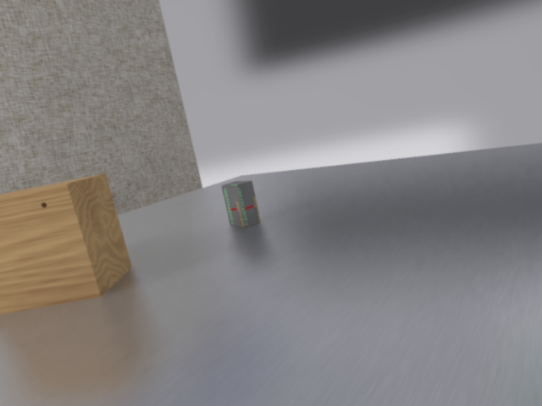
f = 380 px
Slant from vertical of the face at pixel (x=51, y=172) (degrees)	0°
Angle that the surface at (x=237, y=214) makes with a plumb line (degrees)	0°
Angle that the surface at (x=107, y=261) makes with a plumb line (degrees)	0°
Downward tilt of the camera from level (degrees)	11°
